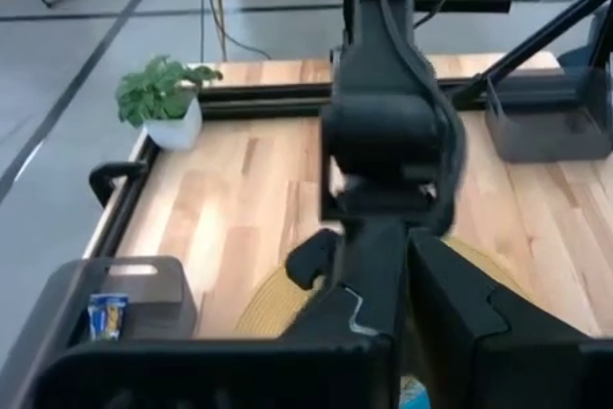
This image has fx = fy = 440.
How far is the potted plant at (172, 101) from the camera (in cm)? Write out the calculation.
Physical span ≈ 11.9 cm
Endpoints: (121, 81), (200, 113)
Span in the image = √((200 - 121)² + (113 - 81)²) = 85 px
Distance from the camera = focal length × physical span / span in the image = 440 × 11.9 / 85 = 61.6 cm
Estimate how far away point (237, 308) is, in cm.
50.8
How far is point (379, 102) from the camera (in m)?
0.25
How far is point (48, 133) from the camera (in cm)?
201.0
